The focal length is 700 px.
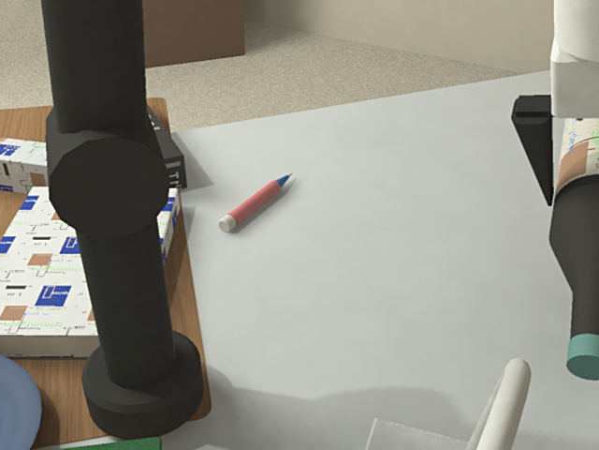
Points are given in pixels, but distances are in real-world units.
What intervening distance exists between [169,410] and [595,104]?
1.148ft

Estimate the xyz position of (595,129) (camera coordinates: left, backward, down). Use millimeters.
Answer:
(-244, -566, -78)

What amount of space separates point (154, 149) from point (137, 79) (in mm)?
37

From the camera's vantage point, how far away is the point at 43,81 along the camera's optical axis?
8.451 feet

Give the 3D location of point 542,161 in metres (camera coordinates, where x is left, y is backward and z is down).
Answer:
(-0.184, -0.521, -0.048)

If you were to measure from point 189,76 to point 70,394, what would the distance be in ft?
7.325

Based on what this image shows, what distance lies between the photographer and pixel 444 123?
875 mm

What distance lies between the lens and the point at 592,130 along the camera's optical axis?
0.567 meters

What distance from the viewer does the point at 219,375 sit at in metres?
0.530

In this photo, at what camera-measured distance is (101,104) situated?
0.355 meters

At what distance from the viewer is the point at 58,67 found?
1.143 ft

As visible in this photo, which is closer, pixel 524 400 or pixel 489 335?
pixel 524 400

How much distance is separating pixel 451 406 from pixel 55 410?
0.929 ft

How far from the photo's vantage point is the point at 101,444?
444 millimetres

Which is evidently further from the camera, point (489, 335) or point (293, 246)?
point (293, 246)

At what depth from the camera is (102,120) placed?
0.359 metres
